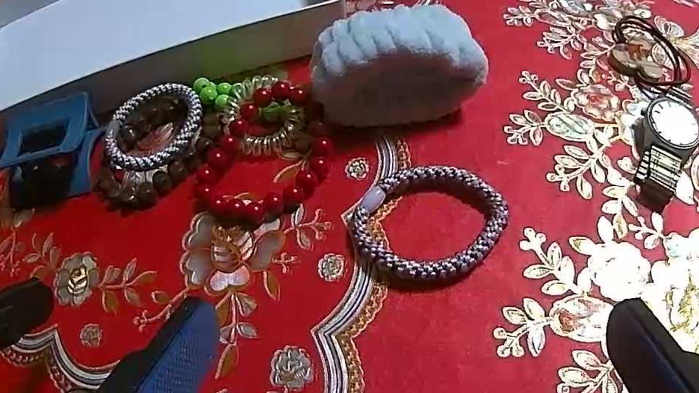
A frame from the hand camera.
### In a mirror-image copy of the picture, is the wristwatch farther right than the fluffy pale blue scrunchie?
No.

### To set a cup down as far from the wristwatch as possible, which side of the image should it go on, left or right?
Left.

